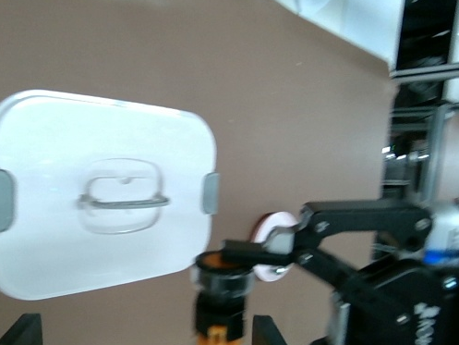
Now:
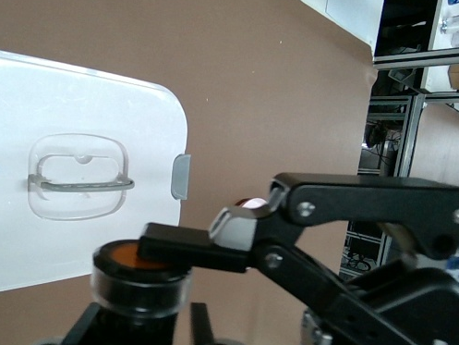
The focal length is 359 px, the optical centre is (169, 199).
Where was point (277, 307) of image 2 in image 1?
[305, 319]
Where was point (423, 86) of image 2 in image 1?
[445, 97]
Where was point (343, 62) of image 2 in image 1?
[361, 79]
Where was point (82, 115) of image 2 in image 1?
[124, 142]
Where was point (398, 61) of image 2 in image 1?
[418, 75]
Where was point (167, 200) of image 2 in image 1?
[198, 214]
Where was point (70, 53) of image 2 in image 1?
[108, 86]
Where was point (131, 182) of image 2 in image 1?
[166, 199]
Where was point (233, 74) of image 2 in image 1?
[254, 96]
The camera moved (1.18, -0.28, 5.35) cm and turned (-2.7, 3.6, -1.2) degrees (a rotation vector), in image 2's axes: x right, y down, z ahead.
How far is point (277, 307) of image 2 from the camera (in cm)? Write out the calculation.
In image 1: (305, 319)
Lens distortion: small
Without the rotation = (305, 319) rotated by (2.7, -3.6, 1.2) degrees = (276, 301)
Shift in y = 301 - 307 = -6 px, too small to triangulate
Depth by eye ≈ 109.8 cm
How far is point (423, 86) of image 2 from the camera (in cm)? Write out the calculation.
In image 1: (445, 97)
Lens distortion: small
Without the rotation = (445, 97) rotated by (2.7, -3.6, 1.2) degrees = (416, 89)
Shift in x = 416 - 423 = -7 px, too small to triangulate
Depth by eye ≈ 171.2 cm
